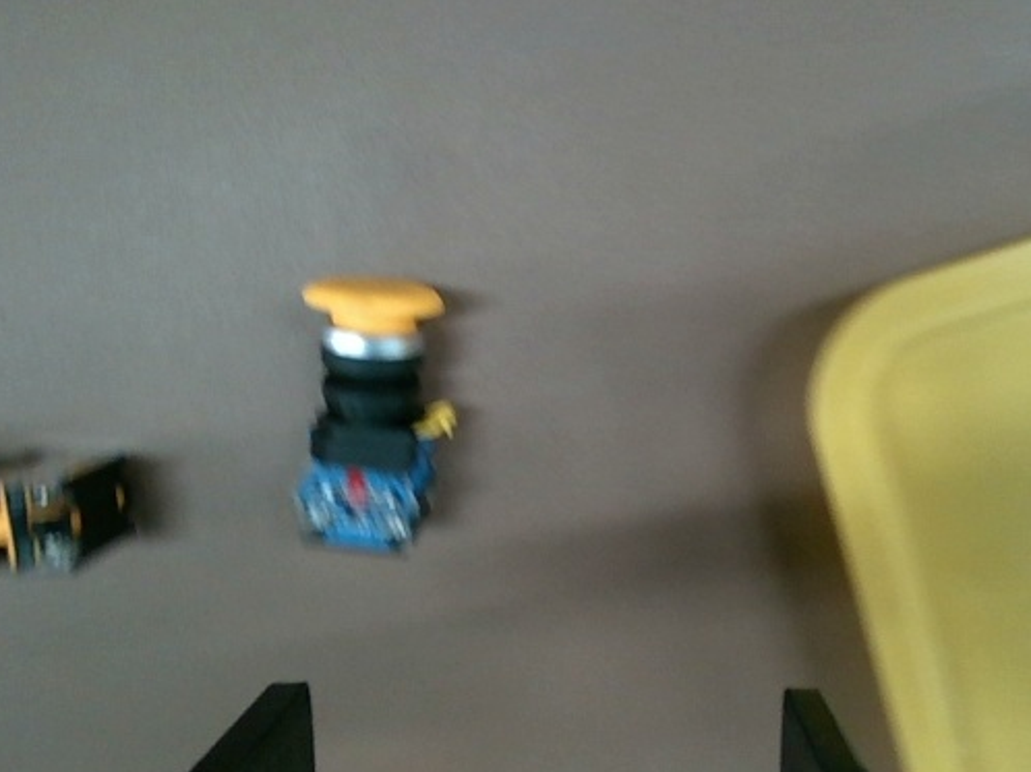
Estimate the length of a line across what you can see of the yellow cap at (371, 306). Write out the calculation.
Actual size ≈ 3.8 cm
Edges: (311, 306), (444, 306)
Size in the image = 444 − 311 = 133 px
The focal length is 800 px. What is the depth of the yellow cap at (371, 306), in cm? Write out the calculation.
Depth = focal length × actual size ÷ size in the image = 800 × 3.8 ÷ 133 = 22.9 cm
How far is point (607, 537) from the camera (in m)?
0.265
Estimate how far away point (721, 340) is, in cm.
25.0
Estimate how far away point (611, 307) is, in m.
0.250
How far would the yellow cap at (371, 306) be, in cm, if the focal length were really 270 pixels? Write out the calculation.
Depth = focal length × actual size ÷ size in the image = 270 × 3.8 ÷ 133 = 7.7 cm
